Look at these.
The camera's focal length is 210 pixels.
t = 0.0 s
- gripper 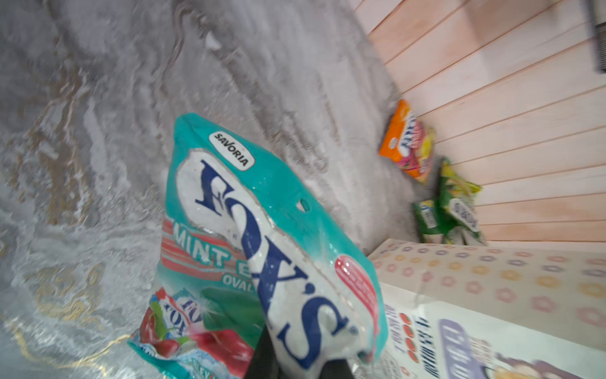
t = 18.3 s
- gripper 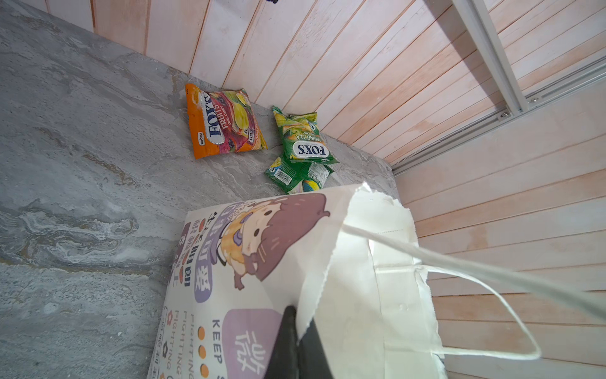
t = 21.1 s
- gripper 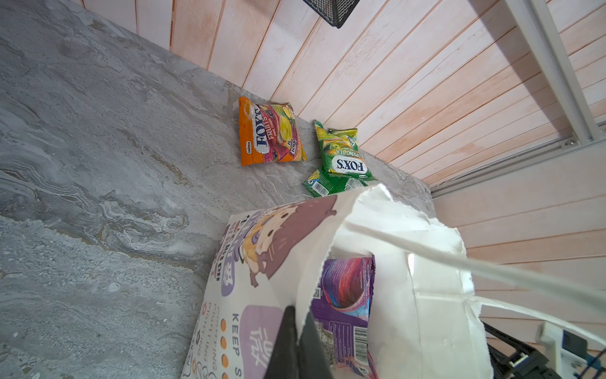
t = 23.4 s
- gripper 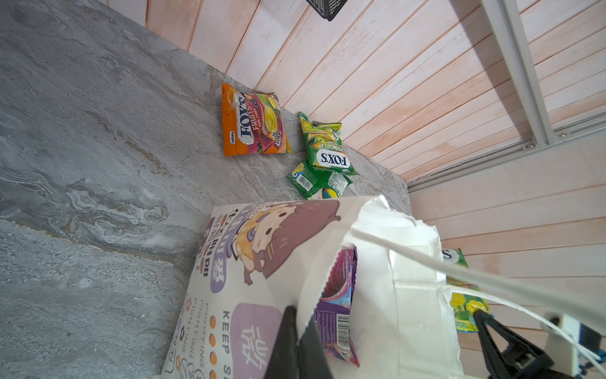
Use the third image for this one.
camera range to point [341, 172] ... 0.474 m
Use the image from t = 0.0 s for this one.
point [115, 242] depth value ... 0.206 m
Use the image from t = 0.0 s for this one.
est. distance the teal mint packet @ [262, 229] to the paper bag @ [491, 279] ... 0.261 m
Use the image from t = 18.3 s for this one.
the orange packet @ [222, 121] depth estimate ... 0.389 m
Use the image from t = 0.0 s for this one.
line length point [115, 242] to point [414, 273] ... 0.338 m
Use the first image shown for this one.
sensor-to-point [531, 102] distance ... 0.376 m
